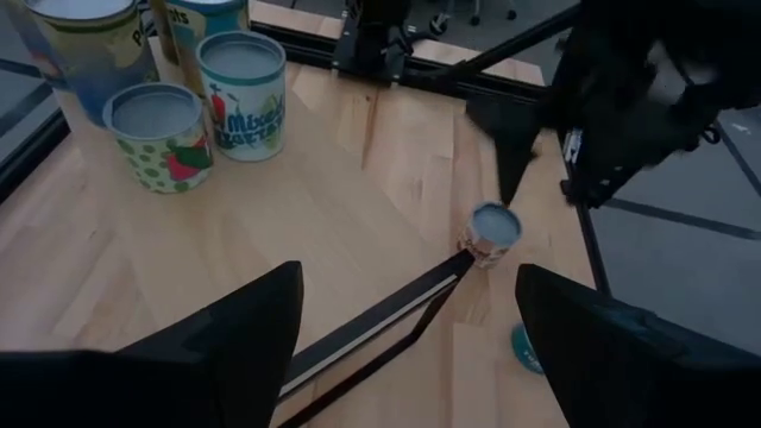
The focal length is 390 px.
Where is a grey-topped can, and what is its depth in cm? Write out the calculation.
Position in the image: (155, 112)
Edges: (139, 85), (190, 188)
Size in the image = sqrt((190 - 139)**2 + (188 - 85)**2) = 115 px
Physical size ~ 8.3 cm
Distance from the camera = focal length * physical size / size in the image = 390 * 8.3 / 115 = 28.1 cm
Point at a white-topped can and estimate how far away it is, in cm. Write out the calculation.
Position in the image: (492, 231)
Edges: (470, 217), (508, 250)
Size in the image = sqrt((508 - 470)**2 + (250 - 217)**2) = 50 px
Physical size ~ 5.8 cm
Distance from the camera = focal length * physical size / size in the image = 390 * 5.8 / 50 = 45.2 cm
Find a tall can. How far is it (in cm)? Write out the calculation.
Position in the image: (241, 57)
Edges: (240, 31), (240, 159)
Size in the image = 159 - 31 = 128 px
Physical size ~ 10.1 cm
Distance from the camera = focal length * physical size / size in the image = 390 * 10.1 / 128 = 30.8 cm
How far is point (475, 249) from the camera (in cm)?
46.9
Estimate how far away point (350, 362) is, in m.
0.39
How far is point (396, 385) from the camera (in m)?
0.38
